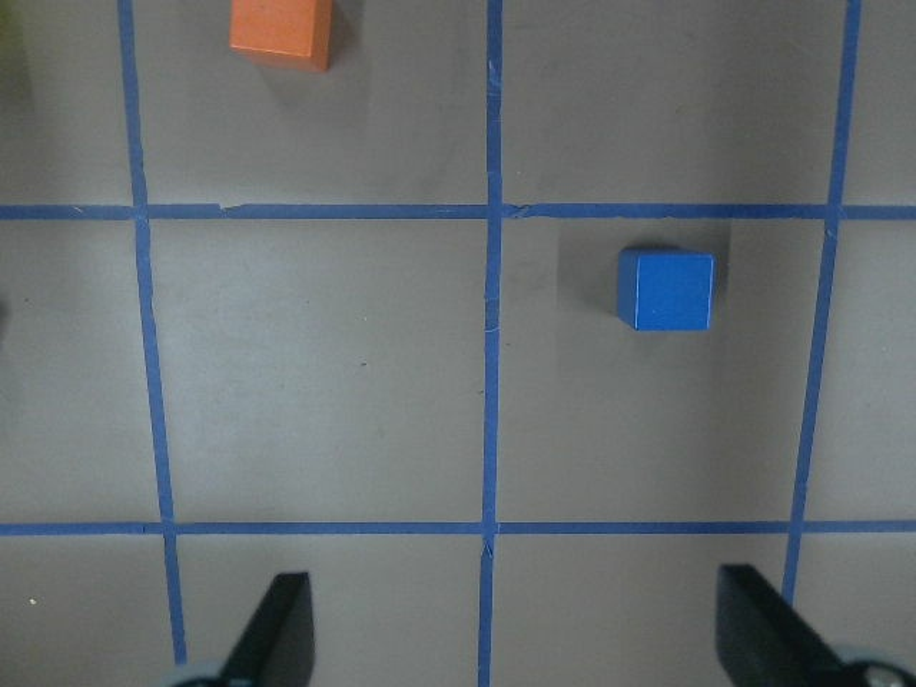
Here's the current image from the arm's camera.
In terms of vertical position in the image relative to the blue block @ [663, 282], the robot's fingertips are further down.
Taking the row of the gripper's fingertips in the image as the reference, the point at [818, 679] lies below it.
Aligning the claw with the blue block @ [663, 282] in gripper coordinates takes 4.5 inches right and 2.8 inches up.
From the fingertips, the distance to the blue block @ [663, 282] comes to 11.9 inches.
